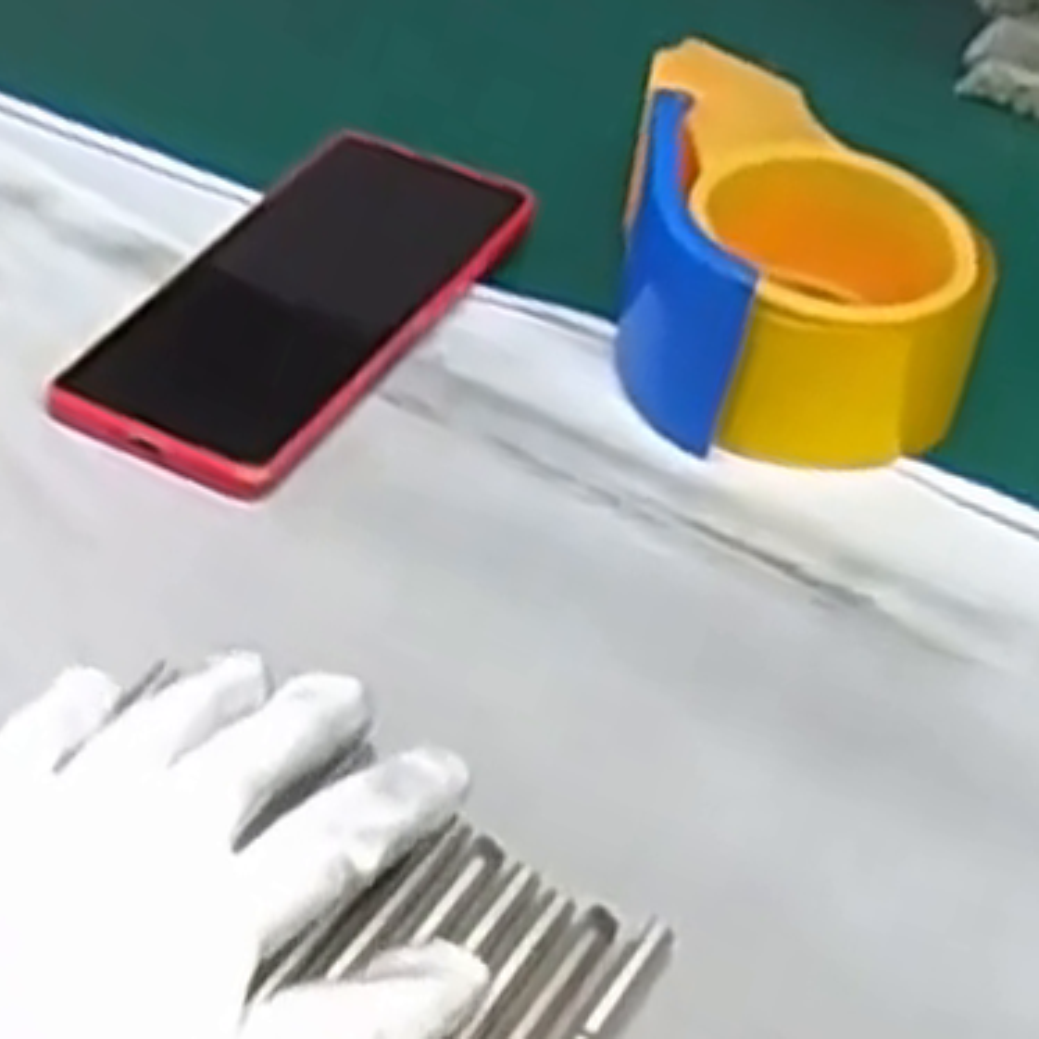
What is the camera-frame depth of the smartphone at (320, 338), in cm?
59.5
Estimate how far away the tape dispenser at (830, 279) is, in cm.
57.2
